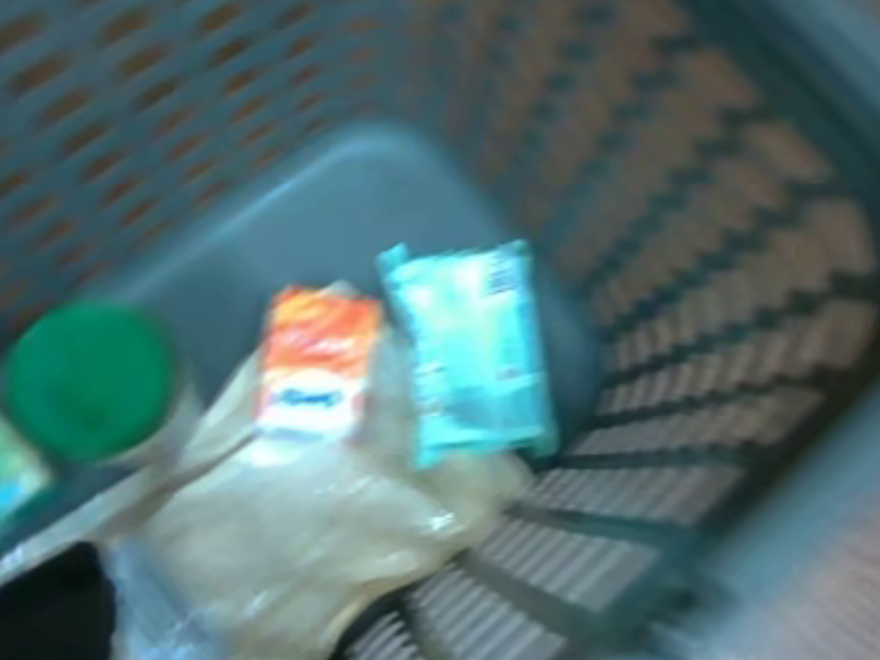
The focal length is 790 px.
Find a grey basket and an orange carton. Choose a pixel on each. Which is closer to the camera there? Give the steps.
Grey basket: pixel (158, 88), depth ~ 33.3 cm
Orange carton: pixel (325, 325), depth ~ 40.5 cm
Compare the depths: 33.3 < 40.5
Closer: grey basket
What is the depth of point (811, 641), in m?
0.460
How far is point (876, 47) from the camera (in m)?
0.231
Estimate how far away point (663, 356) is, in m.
0.387
